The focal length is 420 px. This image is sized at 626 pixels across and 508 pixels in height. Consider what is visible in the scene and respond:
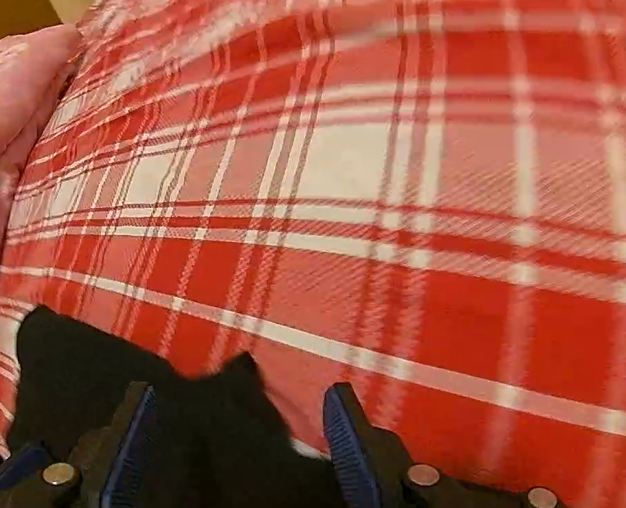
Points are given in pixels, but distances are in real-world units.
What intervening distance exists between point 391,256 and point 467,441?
0.246ft

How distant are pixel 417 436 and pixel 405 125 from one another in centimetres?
12.9

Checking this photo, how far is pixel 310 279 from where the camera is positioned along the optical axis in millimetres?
180

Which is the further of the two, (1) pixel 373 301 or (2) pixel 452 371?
(1) pixel 373 301

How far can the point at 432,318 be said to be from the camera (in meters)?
0.145

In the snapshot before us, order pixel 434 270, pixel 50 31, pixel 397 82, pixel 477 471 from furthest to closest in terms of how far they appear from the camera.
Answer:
pixel 50 31 > pixel 397 82 > pixel 434 270 > pixel 477 471

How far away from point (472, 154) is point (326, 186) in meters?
0.069

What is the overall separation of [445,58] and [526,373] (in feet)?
0.472

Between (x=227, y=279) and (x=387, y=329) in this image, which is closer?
(x=387, y=329)

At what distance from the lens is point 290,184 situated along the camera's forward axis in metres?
0.207

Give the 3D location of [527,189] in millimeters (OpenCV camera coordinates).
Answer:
(81, -25, 142)

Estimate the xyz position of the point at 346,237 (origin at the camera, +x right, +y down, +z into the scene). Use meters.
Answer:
(0.014, -0.007, 0.178)

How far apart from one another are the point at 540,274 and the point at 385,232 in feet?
0.212

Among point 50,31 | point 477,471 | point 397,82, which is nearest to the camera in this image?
point 477,471

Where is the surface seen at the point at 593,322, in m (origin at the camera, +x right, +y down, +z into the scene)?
(0.092, 0.020, 0.113)

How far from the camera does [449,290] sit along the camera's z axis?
14.6cm

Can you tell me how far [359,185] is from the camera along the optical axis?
0.185 m

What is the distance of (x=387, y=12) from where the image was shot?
21.6 centimetres

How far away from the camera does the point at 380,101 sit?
0.196 m

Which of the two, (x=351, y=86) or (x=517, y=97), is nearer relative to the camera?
(x=517, y=97)

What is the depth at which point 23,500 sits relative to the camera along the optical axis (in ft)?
0.180

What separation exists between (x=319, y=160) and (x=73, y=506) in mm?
177

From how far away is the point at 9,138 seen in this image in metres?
0.437
